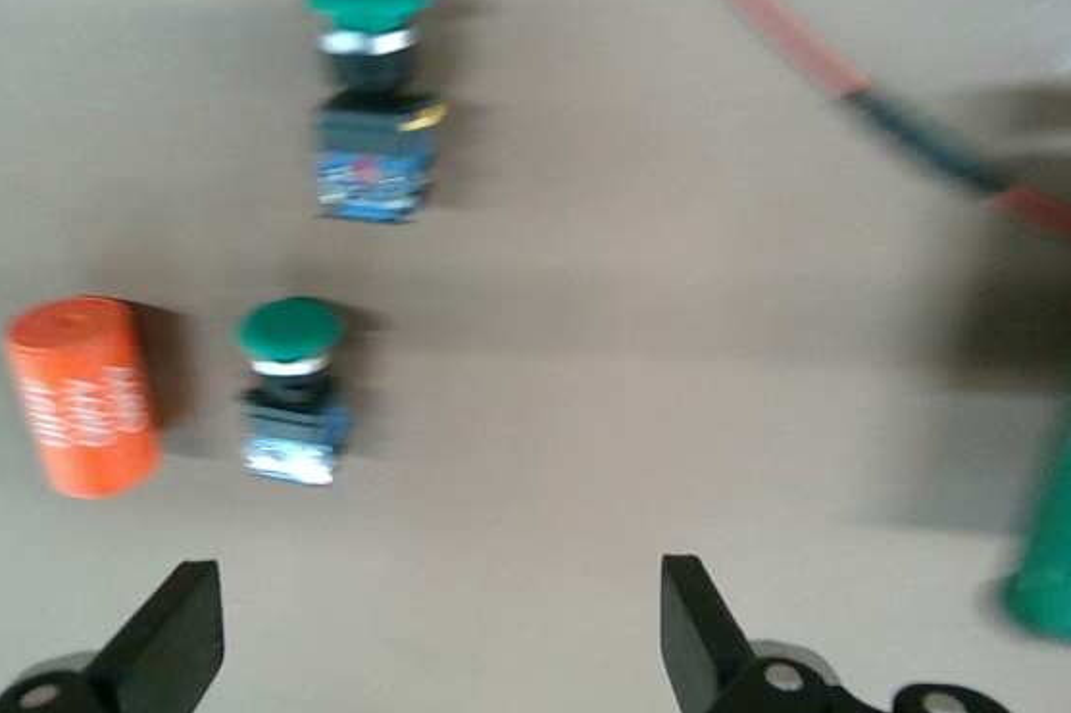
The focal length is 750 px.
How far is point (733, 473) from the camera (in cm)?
32.1
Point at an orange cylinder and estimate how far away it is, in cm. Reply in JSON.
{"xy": [85, 396], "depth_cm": 31.2}
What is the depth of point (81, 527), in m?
0.41
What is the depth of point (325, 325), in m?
0.30
